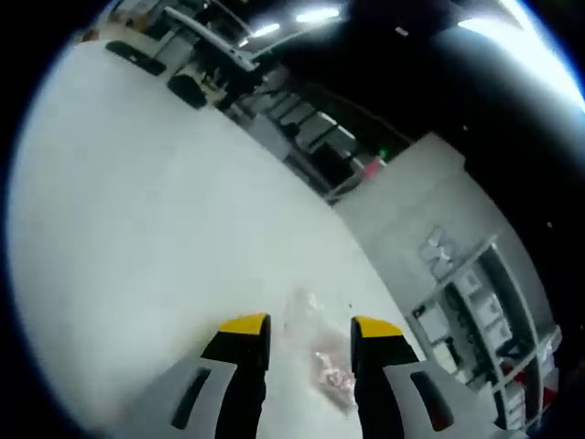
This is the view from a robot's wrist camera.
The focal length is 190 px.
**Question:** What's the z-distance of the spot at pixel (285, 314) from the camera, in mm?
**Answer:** 158 mm

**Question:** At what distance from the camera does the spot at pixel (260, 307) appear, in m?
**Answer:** 0.141 m

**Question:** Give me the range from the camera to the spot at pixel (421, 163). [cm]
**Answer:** 256.1 cm

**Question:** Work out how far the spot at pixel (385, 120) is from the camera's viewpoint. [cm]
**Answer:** 335.5 cm

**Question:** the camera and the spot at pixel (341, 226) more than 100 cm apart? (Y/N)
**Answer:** N

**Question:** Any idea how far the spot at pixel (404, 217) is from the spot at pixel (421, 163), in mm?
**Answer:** 995 mm

